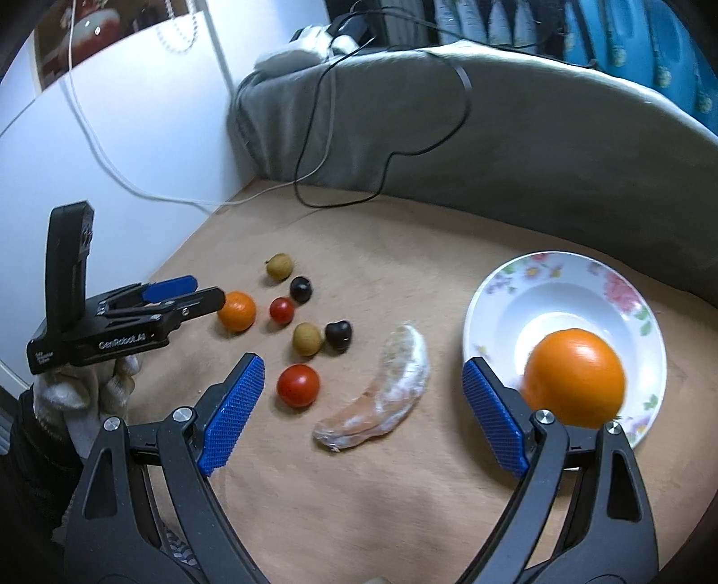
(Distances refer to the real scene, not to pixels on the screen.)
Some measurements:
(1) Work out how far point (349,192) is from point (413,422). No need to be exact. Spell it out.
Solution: thirty-two centimetres
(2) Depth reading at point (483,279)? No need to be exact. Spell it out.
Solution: twenty-four centimetres
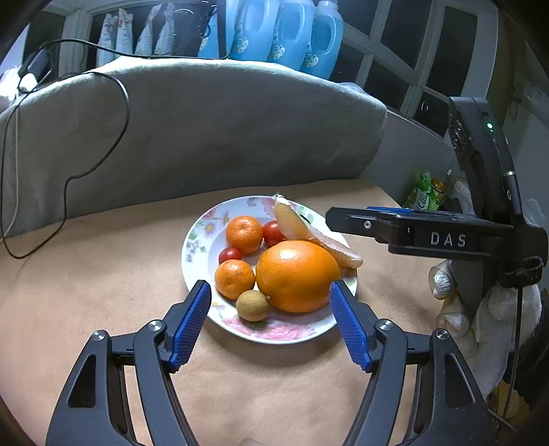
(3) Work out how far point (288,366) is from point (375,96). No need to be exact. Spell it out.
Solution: one hundred sixty-nine centimetres
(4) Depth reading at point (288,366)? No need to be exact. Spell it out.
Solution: sixteen centimetres
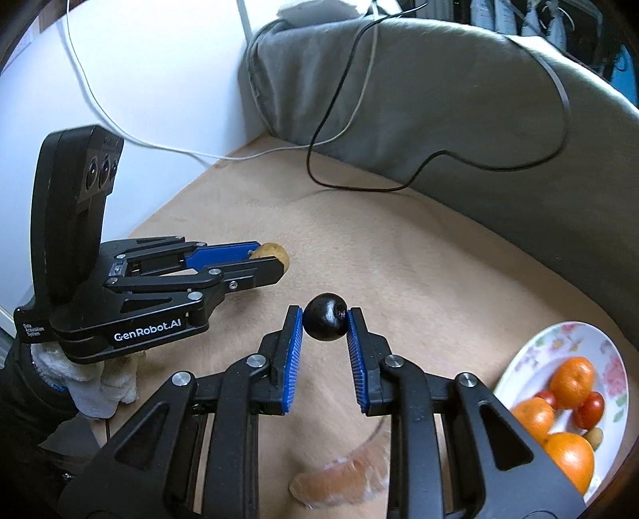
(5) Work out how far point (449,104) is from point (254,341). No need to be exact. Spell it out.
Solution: twenty-six centimetres
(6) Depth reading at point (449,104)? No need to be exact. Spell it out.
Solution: sixteen centimetres
